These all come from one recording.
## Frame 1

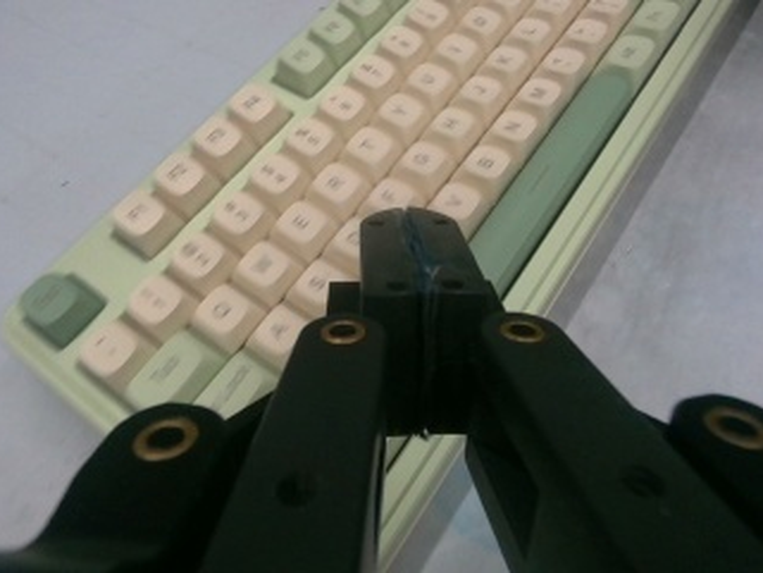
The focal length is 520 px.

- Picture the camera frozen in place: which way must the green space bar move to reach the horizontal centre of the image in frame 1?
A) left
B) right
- A
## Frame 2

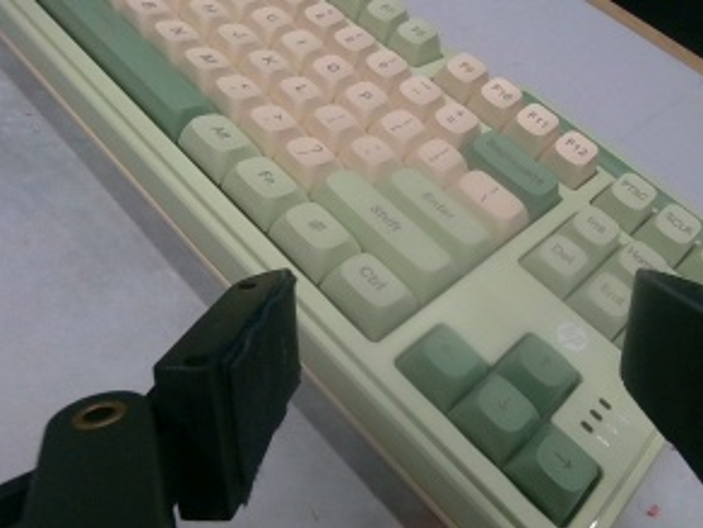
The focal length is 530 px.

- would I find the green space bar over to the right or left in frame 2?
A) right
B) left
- B
